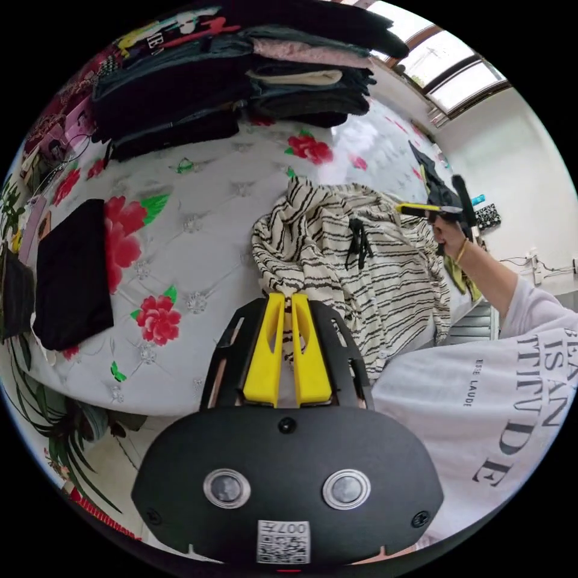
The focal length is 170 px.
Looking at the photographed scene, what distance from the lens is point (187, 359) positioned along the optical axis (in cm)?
20.7

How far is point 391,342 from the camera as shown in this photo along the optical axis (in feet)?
1.056

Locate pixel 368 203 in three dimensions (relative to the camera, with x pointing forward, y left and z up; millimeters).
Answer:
(339, -181, 210)

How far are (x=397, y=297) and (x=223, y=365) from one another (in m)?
0.392

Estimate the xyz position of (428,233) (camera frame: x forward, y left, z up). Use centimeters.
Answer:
(43.1, -45.9, 20.0)

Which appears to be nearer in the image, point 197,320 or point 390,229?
point 197,320

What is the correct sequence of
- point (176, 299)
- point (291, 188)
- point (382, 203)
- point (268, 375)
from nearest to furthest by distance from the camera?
point (268, 375) < point (176, 299) < point (291, 188) < point (382, 203)

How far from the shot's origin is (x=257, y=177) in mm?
278

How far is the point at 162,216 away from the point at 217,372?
0.285 metres

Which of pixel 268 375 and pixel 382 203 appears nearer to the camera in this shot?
pixel 268 375

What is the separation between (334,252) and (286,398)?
10.33 inches

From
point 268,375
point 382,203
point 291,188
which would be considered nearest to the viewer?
point 268,375

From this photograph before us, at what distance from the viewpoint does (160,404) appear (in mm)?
182

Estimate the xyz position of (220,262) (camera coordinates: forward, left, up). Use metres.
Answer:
(0.243, 0.107, 0.048)

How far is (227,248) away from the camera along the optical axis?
0.816 ft

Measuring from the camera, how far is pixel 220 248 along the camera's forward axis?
0.245m

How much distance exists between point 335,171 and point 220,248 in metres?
0.331

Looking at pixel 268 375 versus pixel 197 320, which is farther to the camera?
pixel 197 320

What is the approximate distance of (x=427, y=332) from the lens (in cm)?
37.7

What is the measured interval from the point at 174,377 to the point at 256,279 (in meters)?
0.196

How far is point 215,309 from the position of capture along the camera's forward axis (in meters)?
0.233

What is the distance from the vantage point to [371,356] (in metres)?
0.301

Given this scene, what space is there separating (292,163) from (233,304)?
32.1 cm
